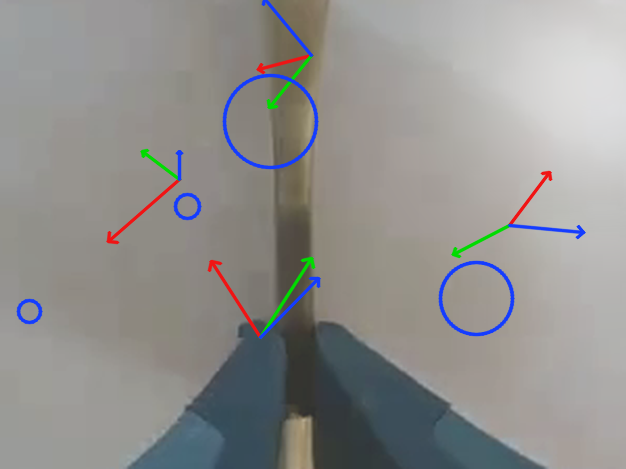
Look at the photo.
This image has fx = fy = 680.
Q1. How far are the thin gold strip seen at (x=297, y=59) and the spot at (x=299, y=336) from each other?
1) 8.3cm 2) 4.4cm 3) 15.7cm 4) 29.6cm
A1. 2

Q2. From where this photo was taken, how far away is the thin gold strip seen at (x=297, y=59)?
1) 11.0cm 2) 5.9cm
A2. 1

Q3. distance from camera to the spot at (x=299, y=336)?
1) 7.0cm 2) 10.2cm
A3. 2

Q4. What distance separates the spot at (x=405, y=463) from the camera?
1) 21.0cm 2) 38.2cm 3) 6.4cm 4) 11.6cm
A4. 3

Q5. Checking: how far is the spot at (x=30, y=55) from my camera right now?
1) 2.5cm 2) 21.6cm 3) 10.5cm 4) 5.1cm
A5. 3

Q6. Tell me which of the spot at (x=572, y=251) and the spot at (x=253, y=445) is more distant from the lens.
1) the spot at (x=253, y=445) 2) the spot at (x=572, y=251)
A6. 2

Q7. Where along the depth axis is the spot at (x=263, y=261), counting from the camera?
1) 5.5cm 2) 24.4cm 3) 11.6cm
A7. 3

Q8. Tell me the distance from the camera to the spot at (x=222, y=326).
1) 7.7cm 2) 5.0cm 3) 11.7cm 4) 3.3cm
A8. 3

